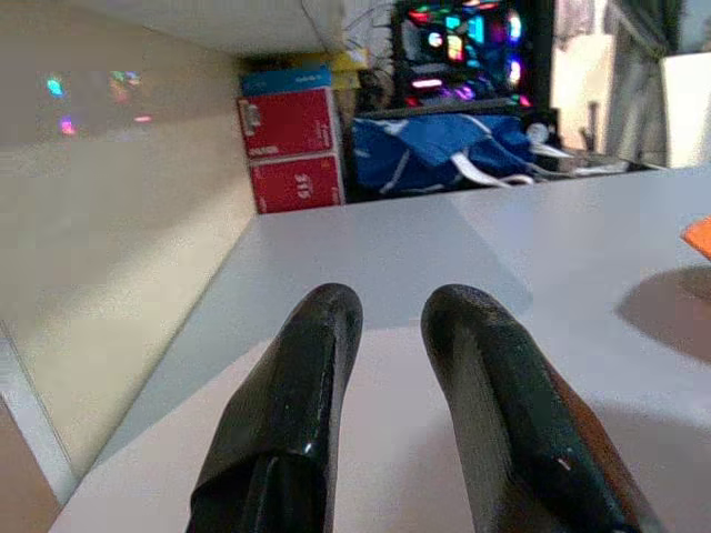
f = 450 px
<question>Figure out whether the blue bag @ column 439, row 150 or pixel column 111, row 23 is nearer the camera. Reply in plain English.</question>
<answer>pixel column 111, row 23</answer>
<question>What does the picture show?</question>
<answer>A gripper reaches over a pale tabletop, with boxes, a bundle of fabric and a computer with glowing coloured lights in the background.</answer>
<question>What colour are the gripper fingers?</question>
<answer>Black</answer>
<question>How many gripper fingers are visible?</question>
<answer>There are two gripper fingers.</answer>
